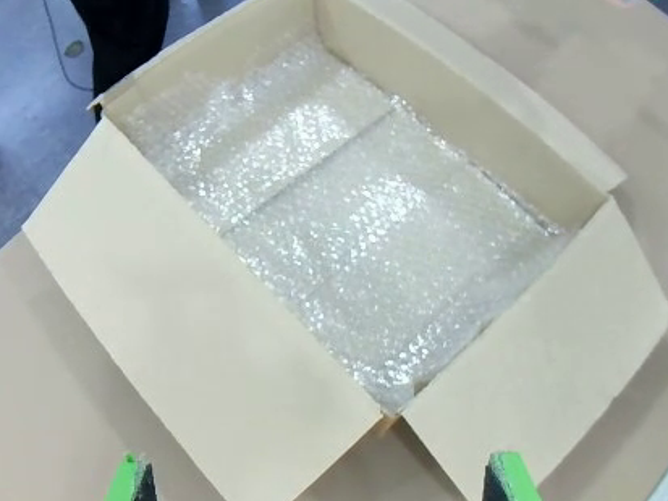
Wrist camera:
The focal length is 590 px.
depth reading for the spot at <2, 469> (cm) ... 43.5
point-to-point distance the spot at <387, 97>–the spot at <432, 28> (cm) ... 9.2
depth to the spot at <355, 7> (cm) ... 54.9
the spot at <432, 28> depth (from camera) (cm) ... 58.8
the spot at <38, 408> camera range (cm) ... 46.2
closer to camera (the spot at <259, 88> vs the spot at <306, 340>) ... spot at <306, 340>
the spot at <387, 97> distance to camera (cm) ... 59.5
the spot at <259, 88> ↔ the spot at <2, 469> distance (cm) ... 44.7
